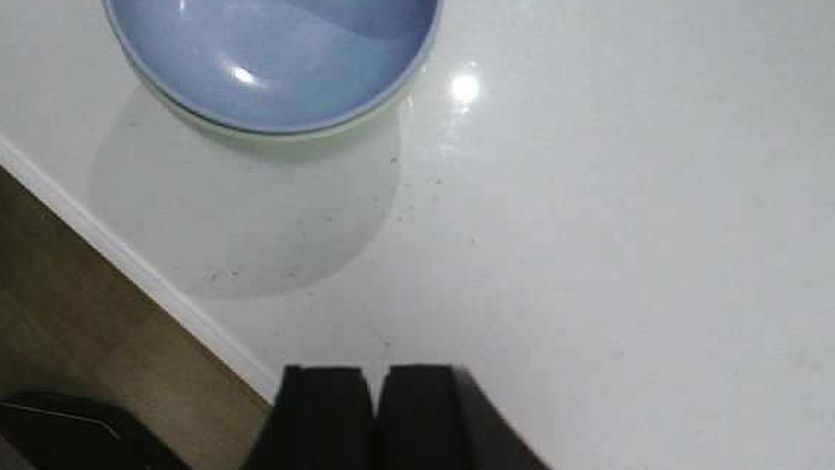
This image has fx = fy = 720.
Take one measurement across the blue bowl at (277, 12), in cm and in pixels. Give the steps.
Actual size ≈ 12.9 cm
Opposite edges: (107, 13), (439, 13)
Apparent size = 439 - 107 = 332 px
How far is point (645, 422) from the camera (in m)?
0.30
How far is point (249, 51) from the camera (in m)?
0.34
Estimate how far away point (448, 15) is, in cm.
37.2
